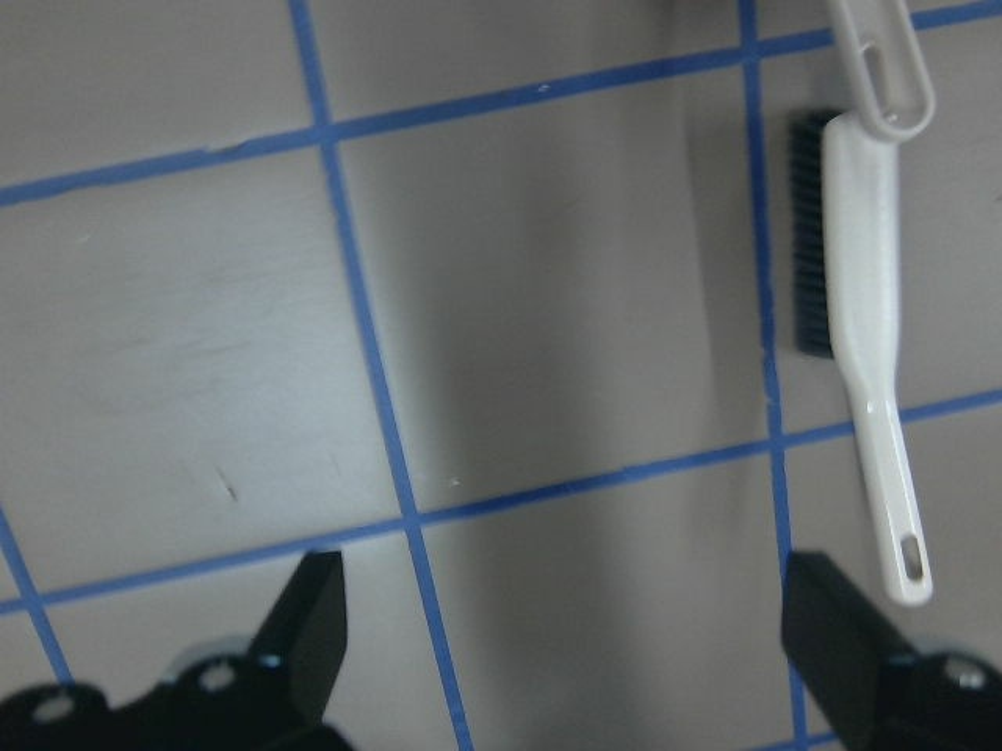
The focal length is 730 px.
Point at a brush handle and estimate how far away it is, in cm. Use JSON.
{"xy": [861, 163], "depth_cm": 37.6}
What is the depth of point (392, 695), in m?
0.49
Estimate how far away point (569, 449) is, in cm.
46.1
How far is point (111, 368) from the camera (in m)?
0.42
